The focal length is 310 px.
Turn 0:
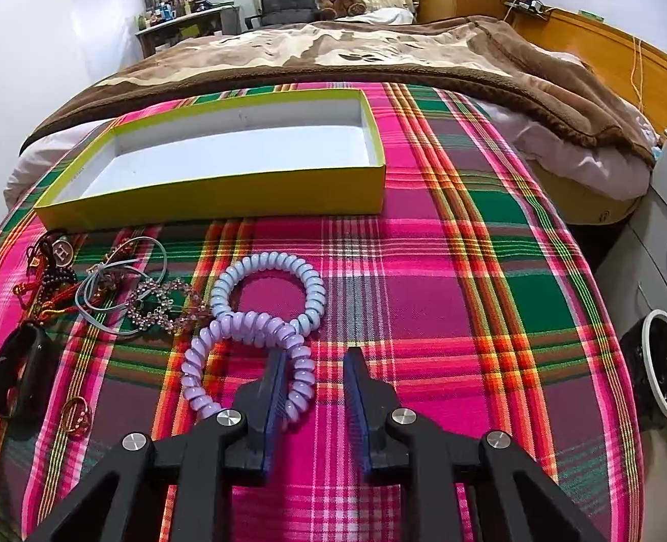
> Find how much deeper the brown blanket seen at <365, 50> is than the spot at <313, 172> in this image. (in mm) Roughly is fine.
679
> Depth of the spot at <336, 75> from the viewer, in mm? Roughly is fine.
463
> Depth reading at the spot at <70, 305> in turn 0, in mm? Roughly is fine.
141
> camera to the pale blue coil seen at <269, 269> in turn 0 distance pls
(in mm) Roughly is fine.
160
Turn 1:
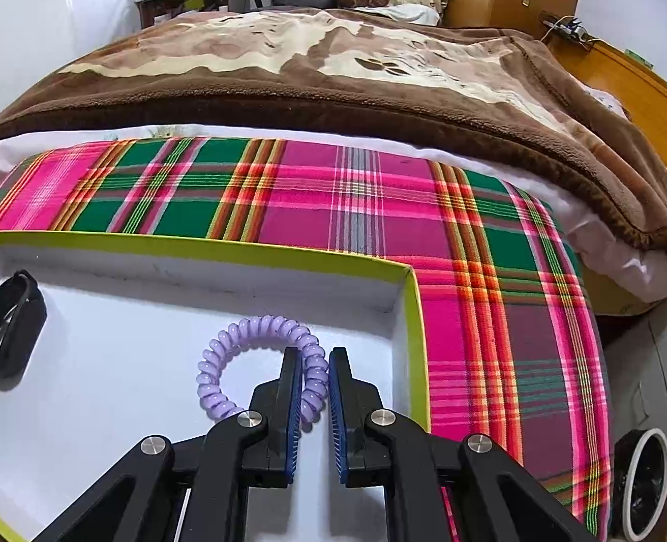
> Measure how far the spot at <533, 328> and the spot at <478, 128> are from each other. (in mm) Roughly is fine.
273
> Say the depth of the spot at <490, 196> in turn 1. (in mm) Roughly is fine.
212
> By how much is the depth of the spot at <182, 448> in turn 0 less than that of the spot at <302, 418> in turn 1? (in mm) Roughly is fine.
50
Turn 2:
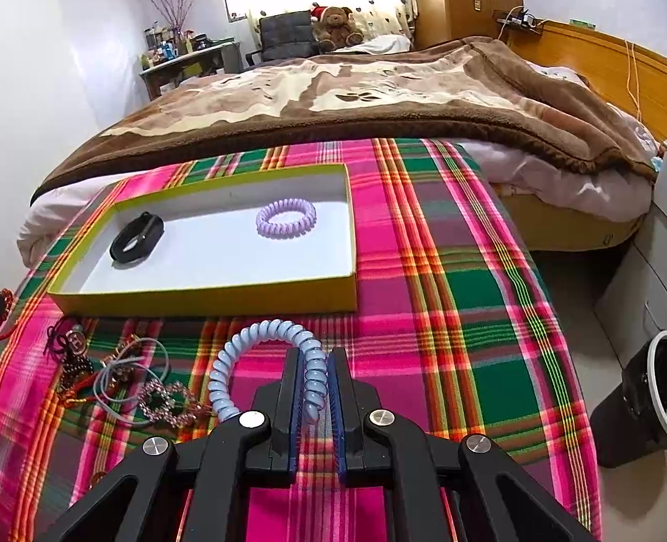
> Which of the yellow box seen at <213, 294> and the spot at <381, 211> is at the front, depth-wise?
yellow box seen at <213, 294>
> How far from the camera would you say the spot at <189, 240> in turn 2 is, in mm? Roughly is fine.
274
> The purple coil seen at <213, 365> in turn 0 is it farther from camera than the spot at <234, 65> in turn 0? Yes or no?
no
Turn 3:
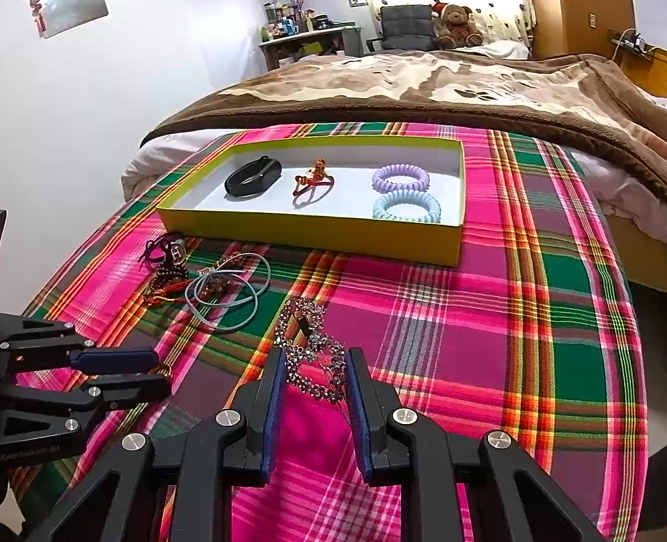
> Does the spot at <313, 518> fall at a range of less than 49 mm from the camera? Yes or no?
no
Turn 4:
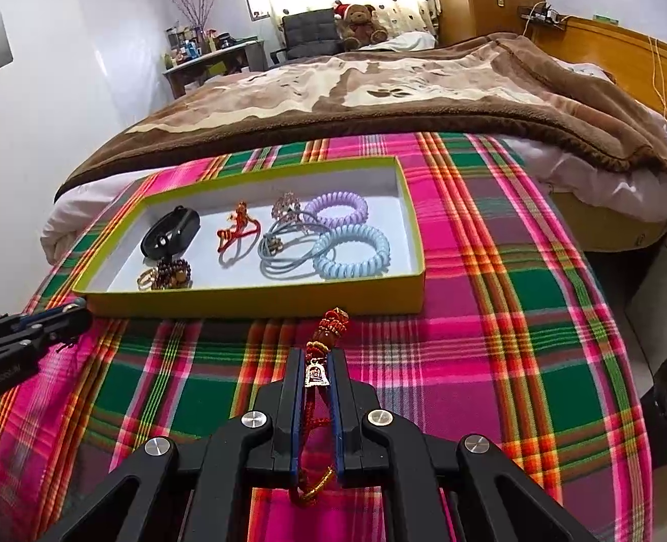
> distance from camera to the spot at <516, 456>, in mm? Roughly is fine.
113
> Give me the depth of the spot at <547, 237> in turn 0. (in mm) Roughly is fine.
177
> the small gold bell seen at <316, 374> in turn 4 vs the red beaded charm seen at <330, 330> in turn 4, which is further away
red beaded charm
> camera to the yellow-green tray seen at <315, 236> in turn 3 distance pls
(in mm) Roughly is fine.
224
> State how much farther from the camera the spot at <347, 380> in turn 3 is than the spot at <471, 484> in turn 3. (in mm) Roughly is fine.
45
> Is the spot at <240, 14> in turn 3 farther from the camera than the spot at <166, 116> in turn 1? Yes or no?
yes
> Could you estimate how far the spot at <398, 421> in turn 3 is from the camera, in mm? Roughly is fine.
75
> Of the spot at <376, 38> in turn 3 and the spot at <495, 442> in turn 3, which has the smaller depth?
spot at <495, 442> in turn 3
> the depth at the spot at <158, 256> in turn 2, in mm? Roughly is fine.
264
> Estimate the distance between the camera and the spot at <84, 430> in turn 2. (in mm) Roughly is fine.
143
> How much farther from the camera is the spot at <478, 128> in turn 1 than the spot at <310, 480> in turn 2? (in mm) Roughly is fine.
191
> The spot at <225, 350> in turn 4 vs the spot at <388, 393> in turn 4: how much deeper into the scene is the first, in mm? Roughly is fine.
32
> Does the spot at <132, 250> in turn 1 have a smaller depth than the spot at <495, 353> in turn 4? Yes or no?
yes
